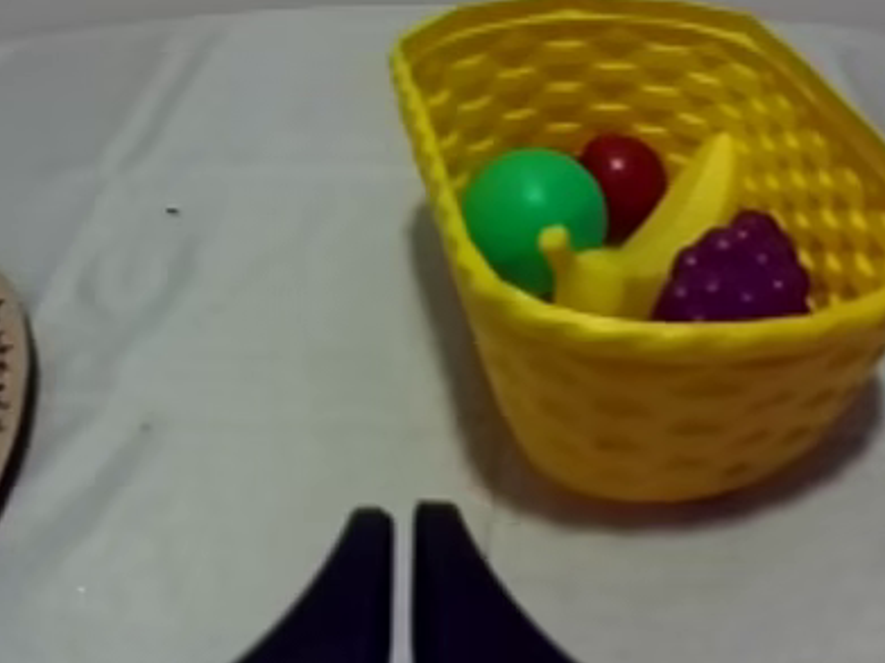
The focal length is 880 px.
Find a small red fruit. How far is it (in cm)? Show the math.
Position in the image: (621, 159)
Endpoints: (611, 133), (642, 221)
Span in the image = √((642 − 611)² + (221 − 133)²) = 93 px
Real span ≈ 4.4 cm
Distance = focal length × real span ÷ span in the image = 880 × 4.4 ÷ 93 = 41.6 cm
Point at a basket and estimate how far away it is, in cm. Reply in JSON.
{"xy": [662, 410], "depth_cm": 25.9}
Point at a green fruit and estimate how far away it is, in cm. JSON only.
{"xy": [530, 191], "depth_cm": 34.4}
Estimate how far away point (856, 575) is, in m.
0.29
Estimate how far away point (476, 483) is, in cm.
32.8
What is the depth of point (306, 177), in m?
0.47
